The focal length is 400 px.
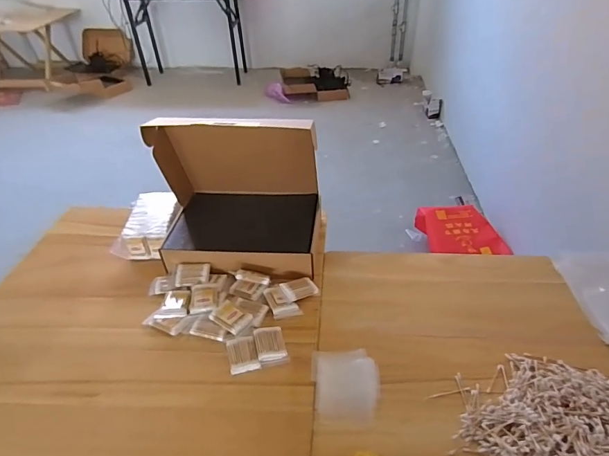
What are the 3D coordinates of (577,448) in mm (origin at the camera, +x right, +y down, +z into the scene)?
(422, 342, 580)

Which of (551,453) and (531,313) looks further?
(531,313)

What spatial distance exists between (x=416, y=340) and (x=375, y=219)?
1096 mm

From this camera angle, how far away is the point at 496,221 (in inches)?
93.98

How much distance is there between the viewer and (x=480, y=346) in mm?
797

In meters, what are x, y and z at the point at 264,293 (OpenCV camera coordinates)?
(-0.086, 0.147, 0.890)

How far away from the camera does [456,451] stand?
621 mm

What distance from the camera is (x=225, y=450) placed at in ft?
2.12

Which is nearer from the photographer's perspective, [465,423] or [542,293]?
[465,423]

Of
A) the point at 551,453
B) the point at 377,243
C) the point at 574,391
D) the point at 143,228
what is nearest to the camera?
the point at 551,453

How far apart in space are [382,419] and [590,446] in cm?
32.0

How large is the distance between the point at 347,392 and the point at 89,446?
17.75 inches

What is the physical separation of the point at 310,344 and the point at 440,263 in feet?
1.38

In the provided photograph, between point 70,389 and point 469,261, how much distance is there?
909 millimetres

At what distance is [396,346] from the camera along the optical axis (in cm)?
83.9

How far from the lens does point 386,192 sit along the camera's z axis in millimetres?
2006

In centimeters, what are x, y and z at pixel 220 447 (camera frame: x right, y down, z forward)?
(-13.7, 36.5, 65.3)

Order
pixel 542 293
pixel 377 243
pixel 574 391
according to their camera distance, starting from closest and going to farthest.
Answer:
1. pixel 574 391
2. pixel 542 293
3. pixel 377 243

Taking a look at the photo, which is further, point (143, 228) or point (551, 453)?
point (143, 228)

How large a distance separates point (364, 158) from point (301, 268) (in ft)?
4.88

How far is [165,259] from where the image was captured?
3.093 feet

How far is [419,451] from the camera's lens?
24.60 inches

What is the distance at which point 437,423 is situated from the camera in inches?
26.00
